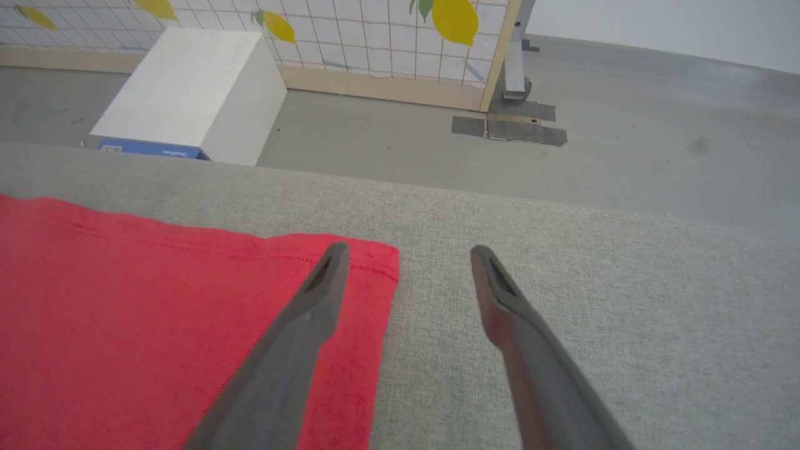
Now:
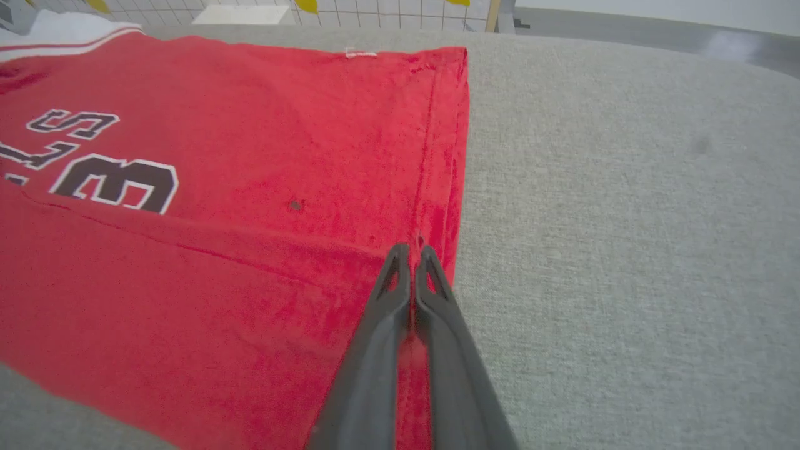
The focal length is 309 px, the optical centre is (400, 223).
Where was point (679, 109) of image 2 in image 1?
[738, 424]
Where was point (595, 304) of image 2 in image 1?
out of view
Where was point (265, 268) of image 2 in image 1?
out of view
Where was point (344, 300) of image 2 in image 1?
out of view
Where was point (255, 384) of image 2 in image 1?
out of view
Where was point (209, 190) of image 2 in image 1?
out of view
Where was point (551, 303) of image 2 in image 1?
out of view
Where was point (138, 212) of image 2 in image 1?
out of view
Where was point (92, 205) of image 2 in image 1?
out of view
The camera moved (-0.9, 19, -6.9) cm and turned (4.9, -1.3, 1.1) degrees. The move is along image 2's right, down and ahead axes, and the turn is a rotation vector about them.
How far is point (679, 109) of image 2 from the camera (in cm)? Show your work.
Same point in image 1: (738, 424)
Lens distortion: too large to triangulate
Depth by eye ~ 20.4 cm
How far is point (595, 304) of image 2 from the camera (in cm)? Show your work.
Same point in image 1: out of view, so can't triangulate
Depth by eye ~ 13.7 cm
